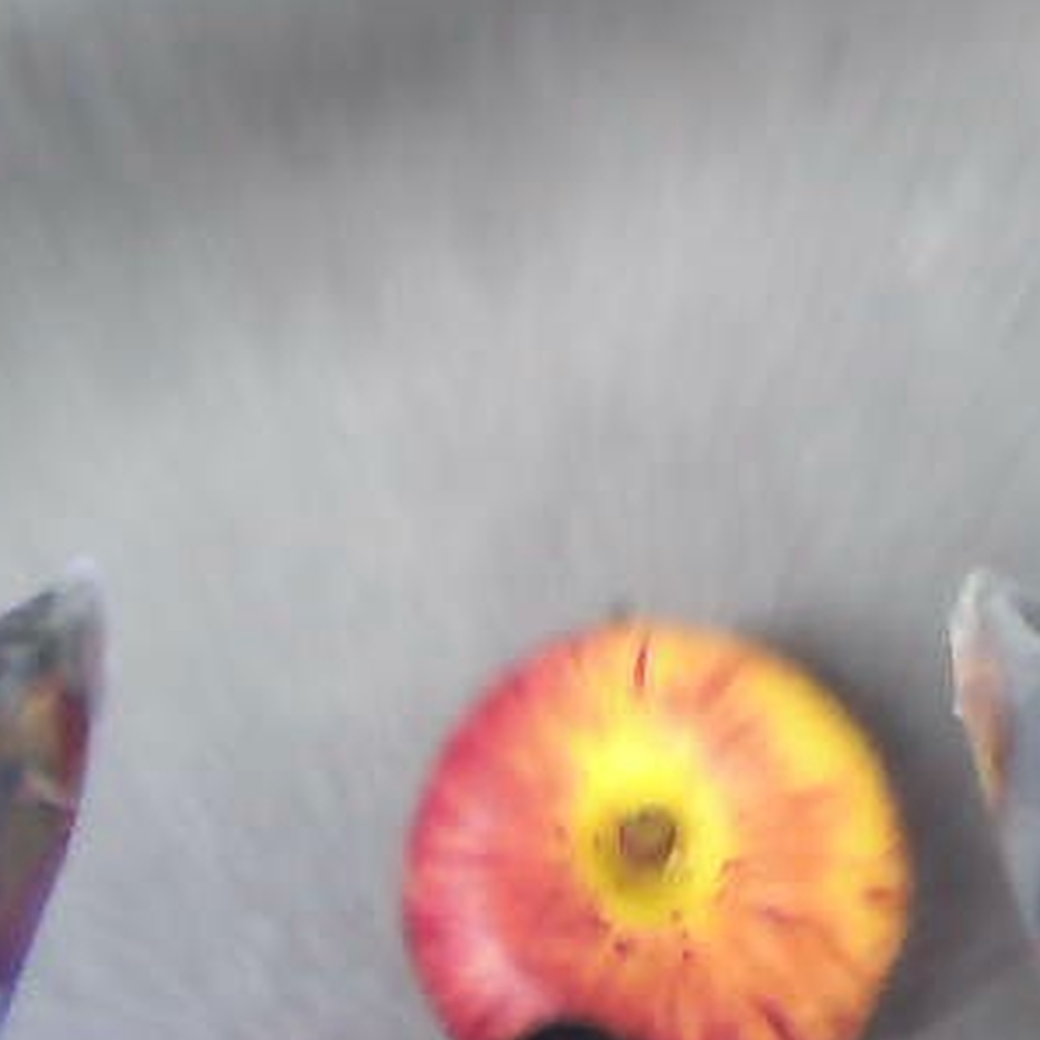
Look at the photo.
depth at the apple (cm): 20.4
the apple width across (cm): 6.5
